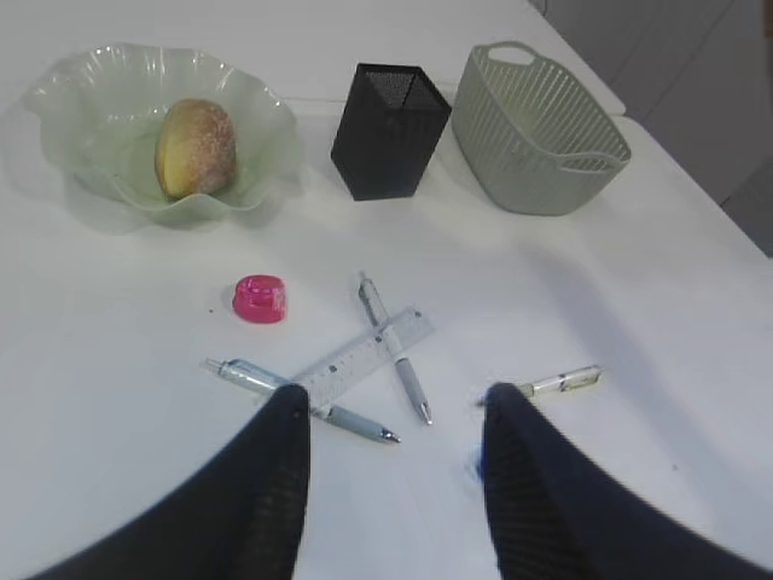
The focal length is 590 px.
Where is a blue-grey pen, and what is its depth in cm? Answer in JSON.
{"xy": [368, 295], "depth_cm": 51.0}
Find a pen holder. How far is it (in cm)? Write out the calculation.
Pixel: (395, 114)
Opposite edges: (370, 199), (410, 67)
Size in pixels = sqrt((410 - 370)**2 + (199 - 67)**2) = 138 px
Real size ~ 13.4 cm
Depth = focal length * real size / size in pixels = 590 * 13.4 / 138 = 57.3 cm
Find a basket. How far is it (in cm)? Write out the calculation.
Pixel: (535, 174)
Opposite edges: (468, 61), (587, 201)
Size in pixels = sqrt((587 - 468)**2 + (201 - 61)**2) = 184 px
Real size ~ 21.5 cm
Depth = focal length * real size / size in pixels = 590 * 21.5 / 184 = 68.9 cm
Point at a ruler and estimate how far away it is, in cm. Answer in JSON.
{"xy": [358, 359], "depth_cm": 45.8}
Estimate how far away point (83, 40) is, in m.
0.62
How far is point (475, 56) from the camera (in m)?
0.71
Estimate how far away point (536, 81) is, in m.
0.77
